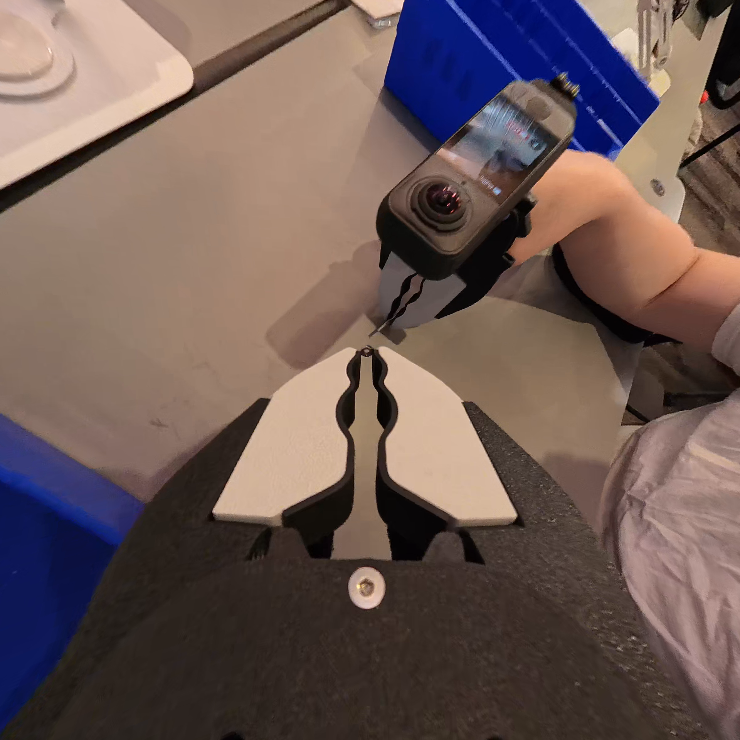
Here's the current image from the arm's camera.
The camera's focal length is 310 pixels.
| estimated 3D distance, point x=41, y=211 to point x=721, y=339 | 63.0 cm |
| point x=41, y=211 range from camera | 22.4 cm |
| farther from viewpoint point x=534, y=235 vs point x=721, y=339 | Point x=721, y=339 |
